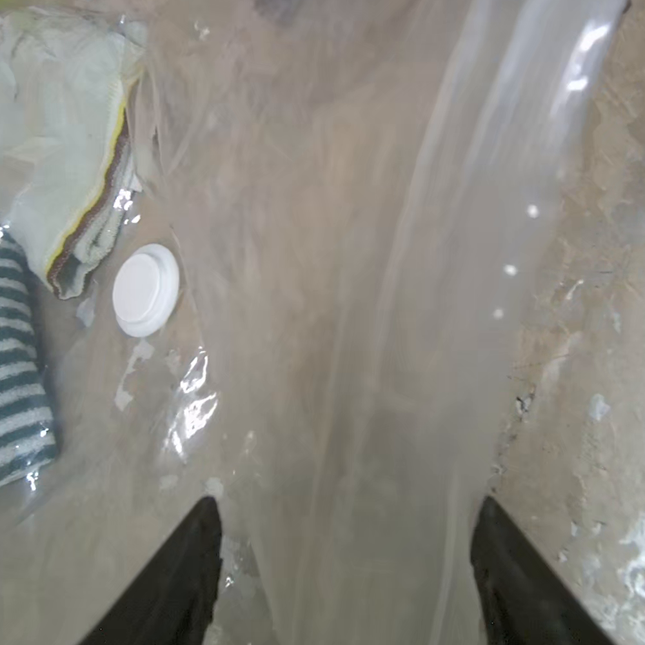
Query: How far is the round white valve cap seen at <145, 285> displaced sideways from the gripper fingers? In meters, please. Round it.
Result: 0.13 meters to the left
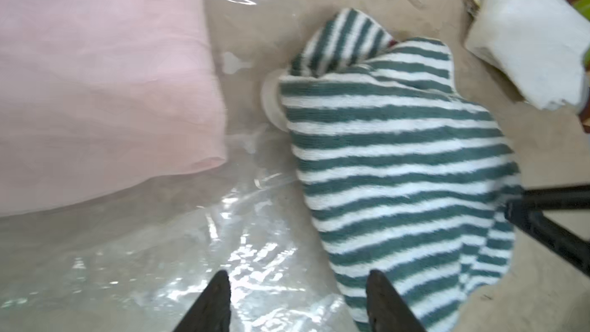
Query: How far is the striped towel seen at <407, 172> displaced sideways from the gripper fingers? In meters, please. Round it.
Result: 0.08 meters to the right
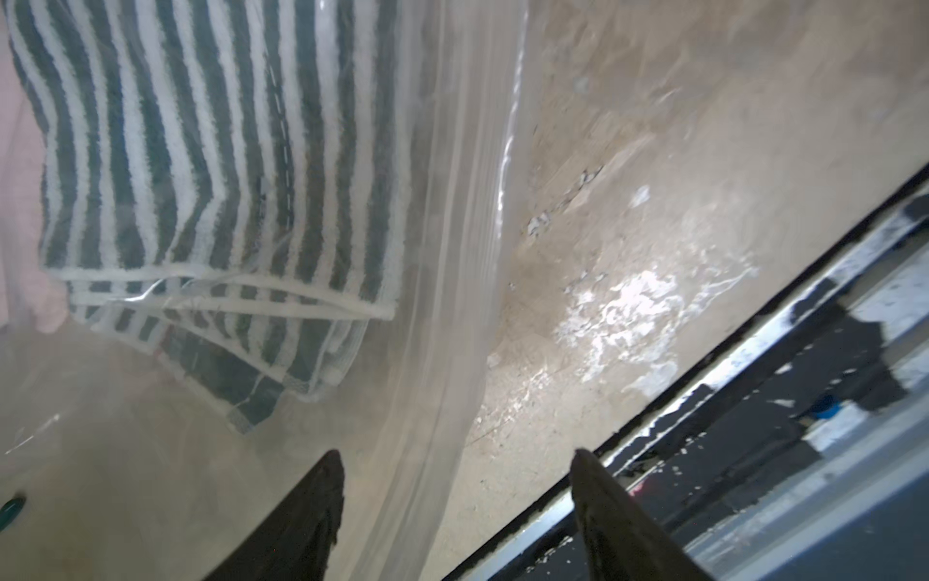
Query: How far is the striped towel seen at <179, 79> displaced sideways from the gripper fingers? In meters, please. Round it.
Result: 0.12 meters to the left
